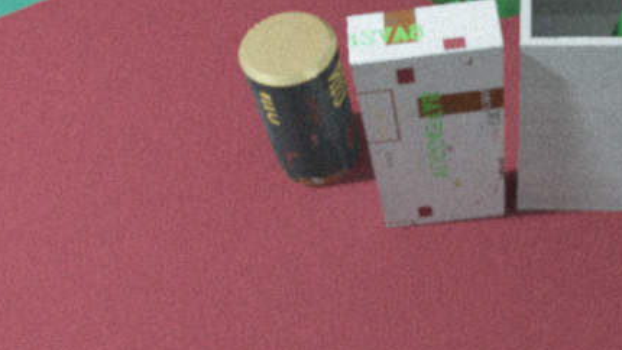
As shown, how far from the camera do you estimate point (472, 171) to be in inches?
22.57

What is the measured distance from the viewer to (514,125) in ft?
2.173

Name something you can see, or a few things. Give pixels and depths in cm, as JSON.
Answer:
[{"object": "box", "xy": [433, 110], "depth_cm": 52.3}]

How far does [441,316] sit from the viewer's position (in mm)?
579

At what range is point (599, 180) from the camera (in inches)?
22.57

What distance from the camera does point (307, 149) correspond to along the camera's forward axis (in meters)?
0.624

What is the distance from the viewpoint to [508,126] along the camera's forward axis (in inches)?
26.09

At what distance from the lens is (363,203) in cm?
64.6
